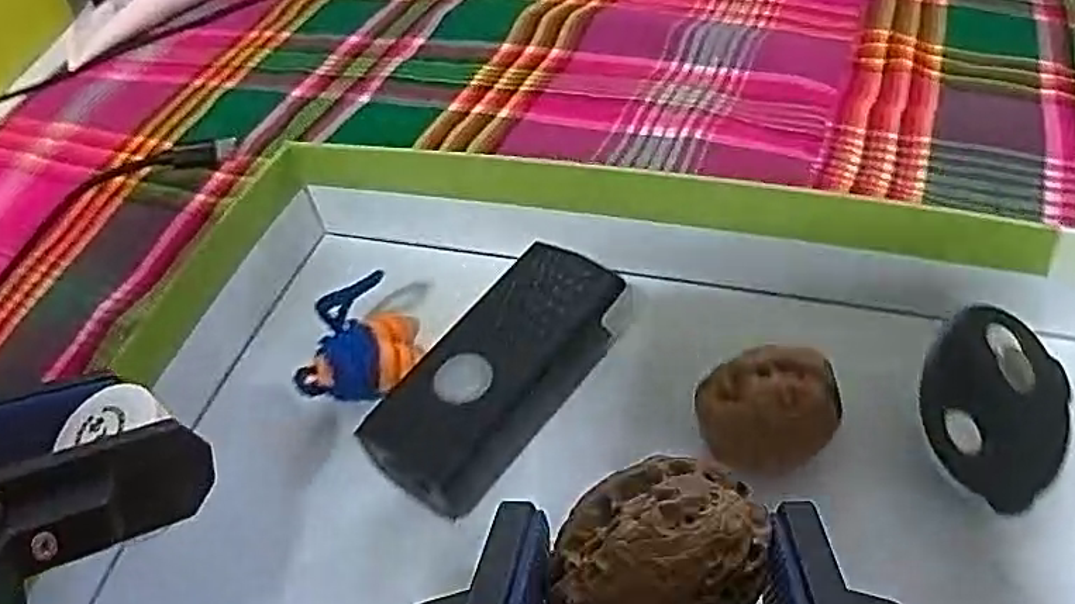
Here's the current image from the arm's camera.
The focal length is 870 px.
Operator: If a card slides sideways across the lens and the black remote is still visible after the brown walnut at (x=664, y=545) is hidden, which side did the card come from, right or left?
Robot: Right.
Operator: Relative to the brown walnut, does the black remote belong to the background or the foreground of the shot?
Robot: The background.
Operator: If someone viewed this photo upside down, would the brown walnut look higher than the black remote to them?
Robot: Yes.
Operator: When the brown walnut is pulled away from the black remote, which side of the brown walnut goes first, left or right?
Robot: Right.
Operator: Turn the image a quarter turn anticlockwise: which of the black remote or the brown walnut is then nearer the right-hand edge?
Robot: The brown walnut.
